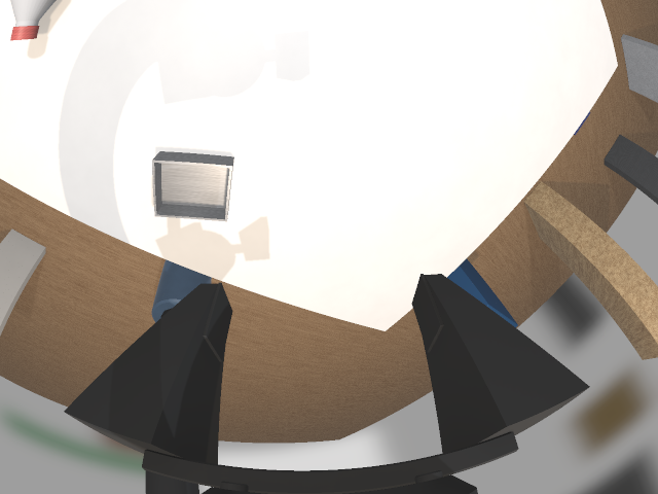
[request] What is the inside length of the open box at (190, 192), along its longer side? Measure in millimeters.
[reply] 76
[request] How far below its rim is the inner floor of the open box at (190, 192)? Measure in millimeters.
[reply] 23
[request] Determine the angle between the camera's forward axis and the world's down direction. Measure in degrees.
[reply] 41
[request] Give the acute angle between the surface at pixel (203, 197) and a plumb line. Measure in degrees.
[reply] 90
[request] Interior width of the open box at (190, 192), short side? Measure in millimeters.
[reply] 58
